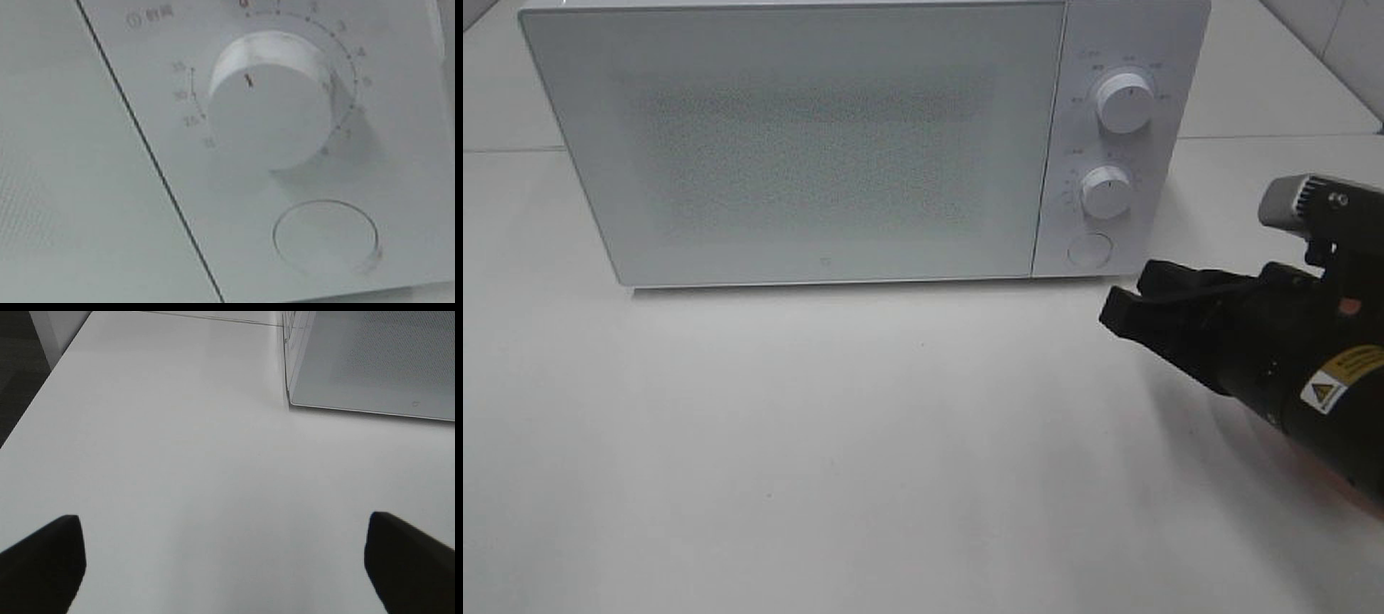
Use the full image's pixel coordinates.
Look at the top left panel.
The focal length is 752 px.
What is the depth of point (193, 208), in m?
0.25
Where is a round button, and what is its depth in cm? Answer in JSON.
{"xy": [326, 236], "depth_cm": 25.6}
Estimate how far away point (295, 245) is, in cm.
26.0
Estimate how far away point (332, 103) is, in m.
0.21
